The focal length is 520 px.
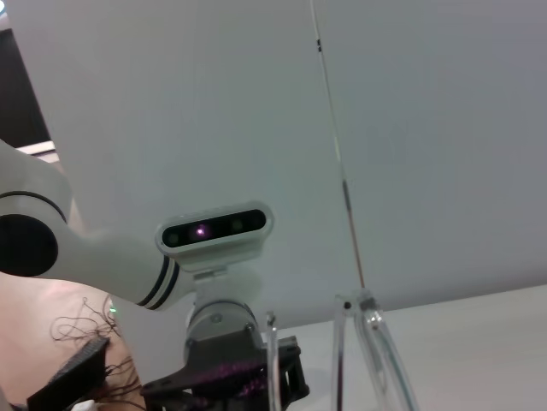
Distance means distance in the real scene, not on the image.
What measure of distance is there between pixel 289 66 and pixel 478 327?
408 millimetres

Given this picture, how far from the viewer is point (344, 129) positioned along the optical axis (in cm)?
67.3

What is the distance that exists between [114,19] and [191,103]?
0.430 feet

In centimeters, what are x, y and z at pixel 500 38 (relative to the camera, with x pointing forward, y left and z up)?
(63.1, -26.7, 20.2)

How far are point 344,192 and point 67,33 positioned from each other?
40.0cm

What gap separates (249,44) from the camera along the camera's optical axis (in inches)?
24.95

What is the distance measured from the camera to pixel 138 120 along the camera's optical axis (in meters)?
0.669

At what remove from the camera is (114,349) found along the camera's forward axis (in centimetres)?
206.6

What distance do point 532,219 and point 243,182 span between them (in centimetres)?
39.9

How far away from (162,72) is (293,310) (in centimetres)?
38.4

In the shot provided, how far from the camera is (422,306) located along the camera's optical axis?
28.97 inches

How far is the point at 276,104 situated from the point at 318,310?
12.35 inches

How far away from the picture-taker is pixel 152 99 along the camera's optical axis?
66.0 cm

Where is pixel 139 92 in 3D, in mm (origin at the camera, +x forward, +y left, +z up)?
(657, 176, 145)

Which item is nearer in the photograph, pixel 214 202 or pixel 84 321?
pixel 214 202

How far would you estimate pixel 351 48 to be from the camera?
63.5 cm

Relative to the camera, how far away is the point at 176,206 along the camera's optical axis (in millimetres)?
709

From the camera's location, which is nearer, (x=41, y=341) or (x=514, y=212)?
(x=514, y=212)

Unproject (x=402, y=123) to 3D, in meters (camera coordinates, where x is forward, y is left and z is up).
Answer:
(0.671, -0.159, 0.107)

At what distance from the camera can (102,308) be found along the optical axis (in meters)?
2.463
